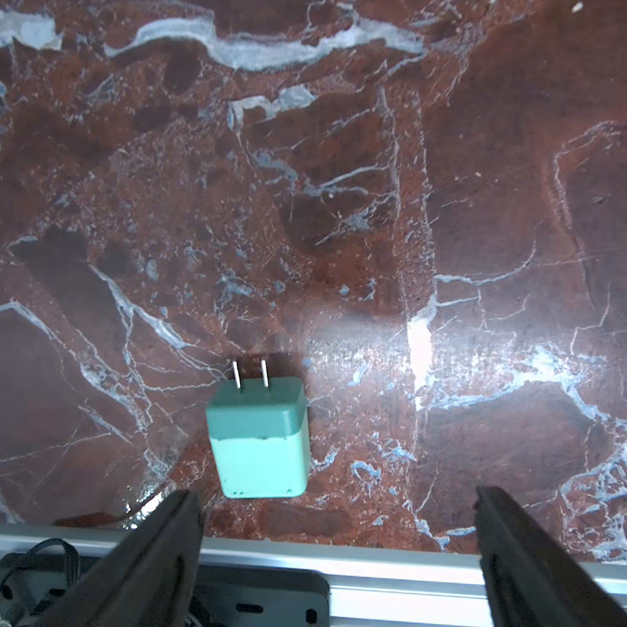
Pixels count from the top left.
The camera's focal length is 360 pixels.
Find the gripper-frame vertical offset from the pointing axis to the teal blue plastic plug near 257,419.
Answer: 2.3 centimetres down
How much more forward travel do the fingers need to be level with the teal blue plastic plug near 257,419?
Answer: 5.4 centimetres
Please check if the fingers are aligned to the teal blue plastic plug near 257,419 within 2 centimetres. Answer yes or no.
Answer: no
